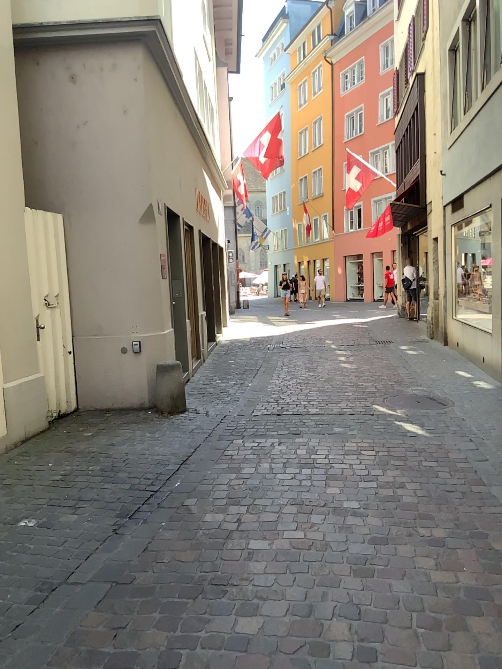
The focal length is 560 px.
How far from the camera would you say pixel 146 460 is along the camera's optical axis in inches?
173

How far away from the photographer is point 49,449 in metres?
4.70

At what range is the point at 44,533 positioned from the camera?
3.16 metres

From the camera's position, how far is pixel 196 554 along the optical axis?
284cm

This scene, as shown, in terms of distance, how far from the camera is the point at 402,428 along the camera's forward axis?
4.95 m

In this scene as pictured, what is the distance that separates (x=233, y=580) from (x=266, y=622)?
0.37 meters

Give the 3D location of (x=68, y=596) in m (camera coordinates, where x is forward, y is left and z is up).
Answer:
(2.53, 0.83, -1.19)

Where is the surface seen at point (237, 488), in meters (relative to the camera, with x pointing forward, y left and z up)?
(3.71, 0.09, -1.04)

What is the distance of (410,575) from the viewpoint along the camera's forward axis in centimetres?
256

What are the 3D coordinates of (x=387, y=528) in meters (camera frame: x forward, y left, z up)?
(3.05, -0.74, -1.07)

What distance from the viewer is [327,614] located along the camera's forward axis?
2273mm

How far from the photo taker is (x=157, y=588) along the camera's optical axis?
100 inches

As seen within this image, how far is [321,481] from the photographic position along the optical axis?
3787 millimetres

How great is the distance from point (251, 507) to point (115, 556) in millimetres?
879

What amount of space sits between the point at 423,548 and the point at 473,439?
206cm
